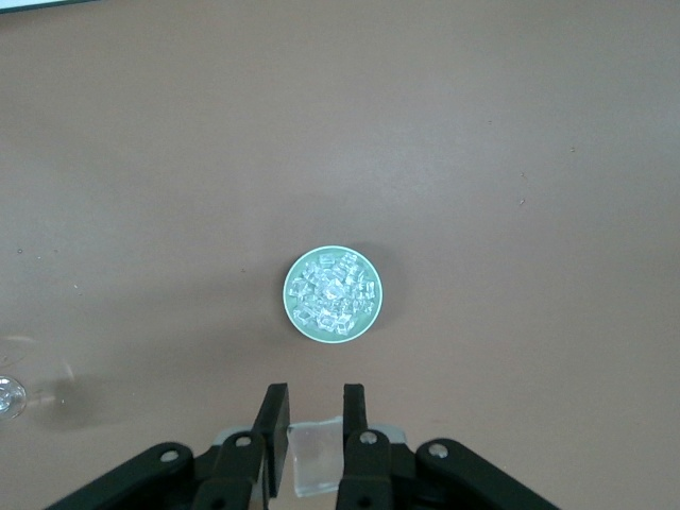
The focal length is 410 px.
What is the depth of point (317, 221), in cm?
59.8
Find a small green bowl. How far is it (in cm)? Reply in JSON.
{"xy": [364, 321], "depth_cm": 56.8}
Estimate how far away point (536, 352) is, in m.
0.622
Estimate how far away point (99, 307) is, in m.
0.608
